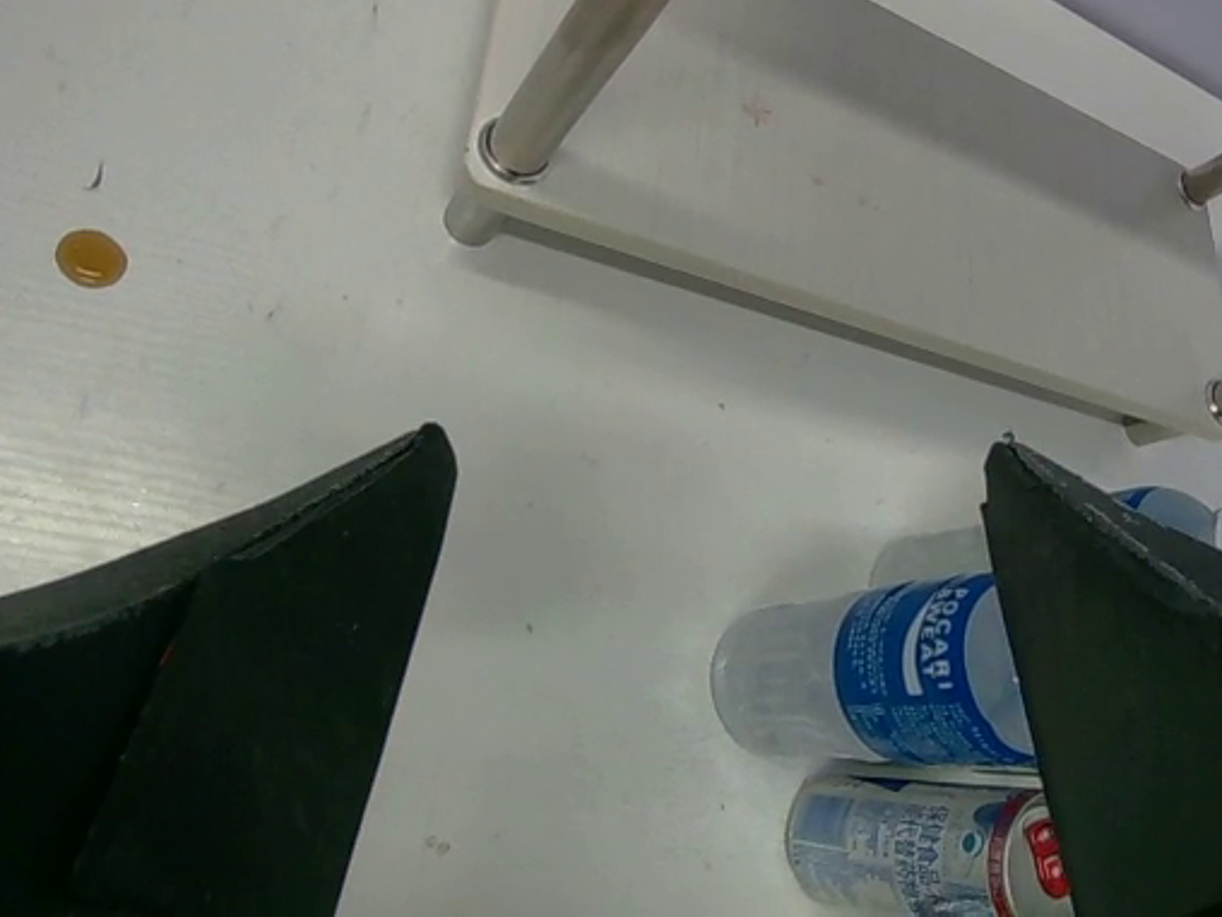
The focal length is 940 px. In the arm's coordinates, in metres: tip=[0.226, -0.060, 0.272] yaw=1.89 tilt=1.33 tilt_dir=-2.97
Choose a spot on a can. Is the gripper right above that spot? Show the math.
Can: at (876, 845)
Going straight down, the gripper lands at: (367, 622)
Offset right in the picture ≈ 0.192 m
Offset up in the picture ≈ -0.076 m
Picture right, in the arm's axes = (cos(yaw), sin(yaw)) = (cos(1.89), sin(1.89)) = (-0.314, 0.949)
Picture up, in the arm's axes = (-sin(yaw), cos(yaw)) = (-0.949, -0.314)
Move = offset right × picture right + offset up × picture up = 0.192 × (-0.314, 0.949) + (-0.076) × (-0.949, -0.314) = (0.012, 0.206) m
Target = tip + move = (0.226, -0.060) + (0.012, 0.206) = (0.238, 0.146) m
Distance to move = √(0.012² + 0.206²) = 0.206 m
Lined up (within 0.02 m)? 0.206 ≥ 0.02, so no
